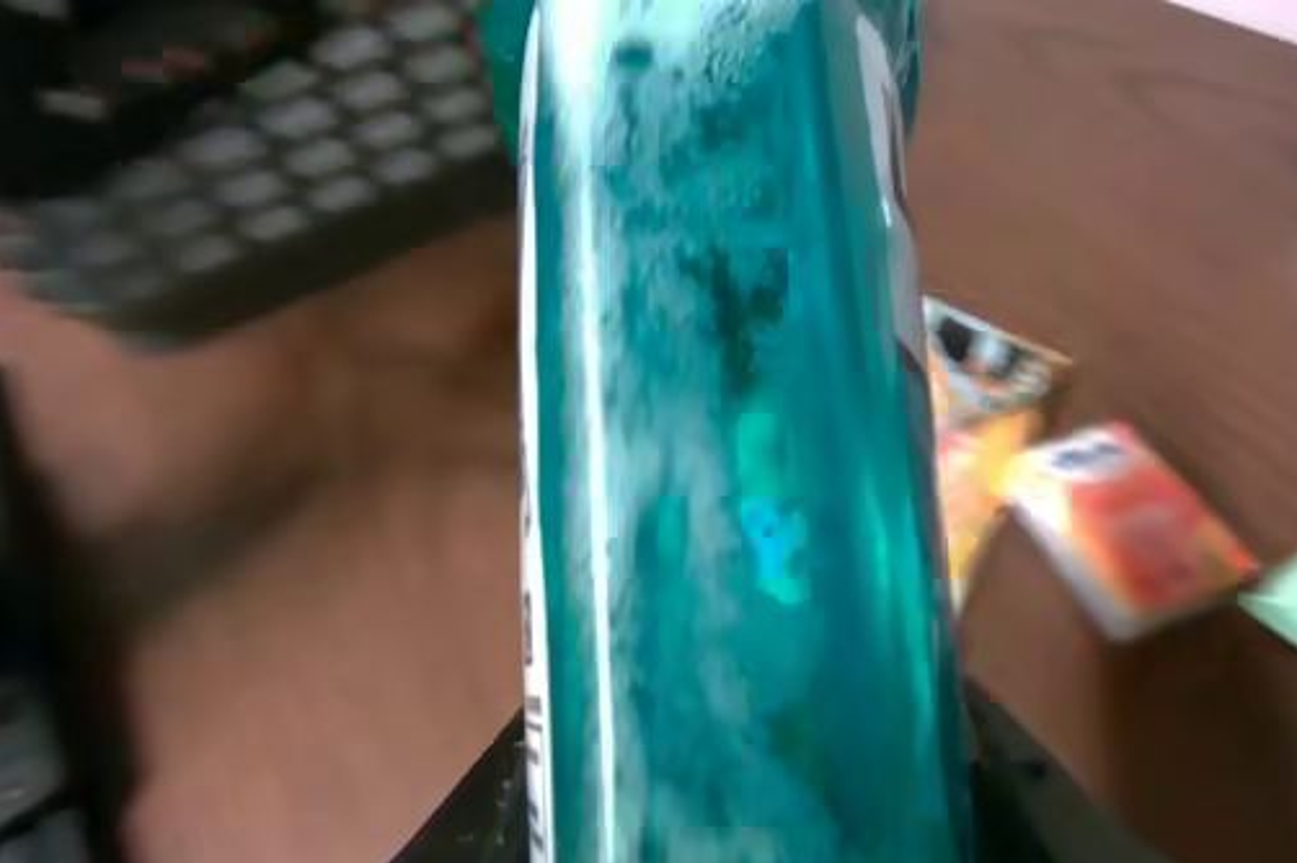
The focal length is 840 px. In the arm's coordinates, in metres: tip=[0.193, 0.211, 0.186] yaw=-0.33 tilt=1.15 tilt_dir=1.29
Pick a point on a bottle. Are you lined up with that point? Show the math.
Bottle: pixel (729, 466)
Spot straight below the gripper: (732, 769)
Offset right in the image: about 0.004 m
Offset up in the image: about 0.007 m
Image right, in the arm's axes = (cos(yaw), sin(yaw)) = (cos(-0.33), sin(-0.33)) = (0.946, -0.324)
Image up, in the arm's axes = (-sin(yaw), cos(yaw)) = (0.324, 0.946)
Move = offset right * image right + offset up * image up = 0.004 * (0.946, -0.324) + 0.007 * (0.324, 0.946) = (0.006, 0.005) m
Goal = tip + move = (0.193, 0.211) + (0.006, 0.005) = (0.199, 0.216) m
Distance to move = sqrt(0.006^2 + 0.005^2) = 0.008 m
Lined up (within 0.02 m)? 0.008 < 0.02, so yes
